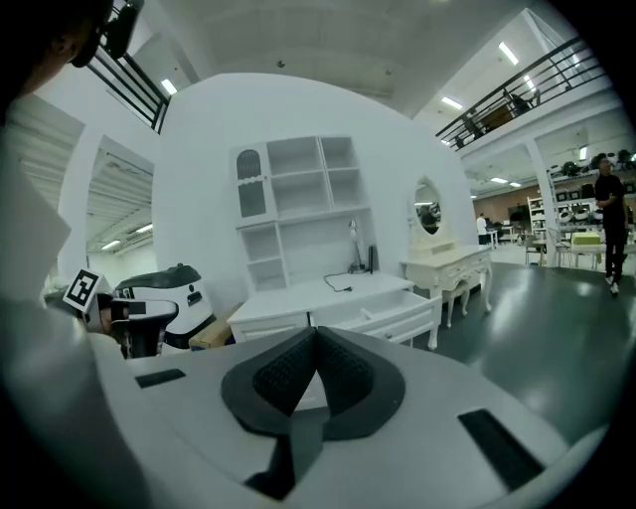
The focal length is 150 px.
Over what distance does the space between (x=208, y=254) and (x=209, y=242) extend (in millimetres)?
107

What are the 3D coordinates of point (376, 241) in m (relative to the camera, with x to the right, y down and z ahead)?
(0.439, -0.093, 1.073)

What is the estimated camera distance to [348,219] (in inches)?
50.80

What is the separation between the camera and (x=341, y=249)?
1.297 metres

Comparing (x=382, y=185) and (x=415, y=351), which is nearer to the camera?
(x=415, y=351)

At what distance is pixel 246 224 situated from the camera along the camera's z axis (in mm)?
965

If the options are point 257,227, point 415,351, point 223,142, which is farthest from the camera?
point 223,142

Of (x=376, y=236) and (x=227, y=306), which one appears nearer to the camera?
(x=376, y=236)

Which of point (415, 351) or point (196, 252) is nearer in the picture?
point (415, 351)

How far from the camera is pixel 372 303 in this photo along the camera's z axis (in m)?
0.731

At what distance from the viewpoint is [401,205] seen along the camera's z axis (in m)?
1.330

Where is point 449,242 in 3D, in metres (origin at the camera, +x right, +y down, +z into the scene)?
(1.414, -0.123, 1.295)

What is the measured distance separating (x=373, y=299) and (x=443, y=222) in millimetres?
1433

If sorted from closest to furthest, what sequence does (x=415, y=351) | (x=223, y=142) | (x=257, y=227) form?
(x=415, y=351), (x=257, y=227), (x=223, y=142)

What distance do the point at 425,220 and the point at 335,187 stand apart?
1.043 meters

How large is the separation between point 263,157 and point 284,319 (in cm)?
108.8

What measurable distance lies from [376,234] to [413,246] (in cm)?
58.7

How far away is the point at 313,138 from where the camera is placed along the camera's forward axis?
3.331 ft

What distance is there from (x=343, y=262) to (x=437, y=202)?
4.368ft

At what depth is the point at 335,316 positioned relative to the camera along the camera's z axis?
709mm

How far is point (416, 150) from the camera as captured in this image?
132.1 cm

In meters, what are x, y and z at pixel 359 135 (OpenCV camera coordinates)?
(0.418, -1.177, 1.242)

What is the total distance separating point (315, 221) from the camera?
49.68 inches
